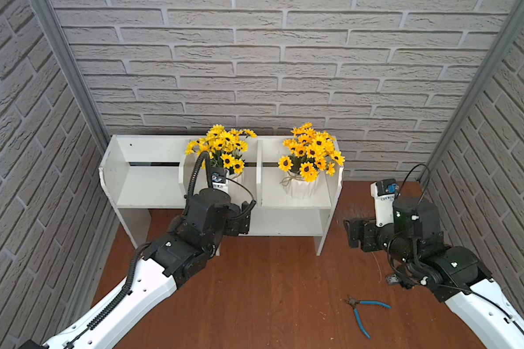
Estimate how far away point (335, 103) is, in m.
1.033
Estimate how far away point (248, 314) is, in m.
0.906
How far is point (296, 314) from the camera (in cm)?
90.4
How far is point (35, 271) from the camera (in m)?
0.801
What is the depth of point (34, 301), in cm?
80.0
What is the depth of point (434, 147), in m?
1.148
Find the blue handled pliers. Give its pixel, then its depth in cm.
(354, 303), 91.7 cm
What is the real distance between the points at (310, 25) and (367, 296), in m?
0.775
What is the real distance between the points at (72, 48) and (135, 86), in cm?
18.5
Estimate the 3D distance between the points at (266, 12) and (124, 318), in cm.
79.5
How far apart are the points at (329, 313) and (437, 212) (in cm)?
49.5
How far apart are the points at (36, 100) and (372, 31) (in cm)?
89.1
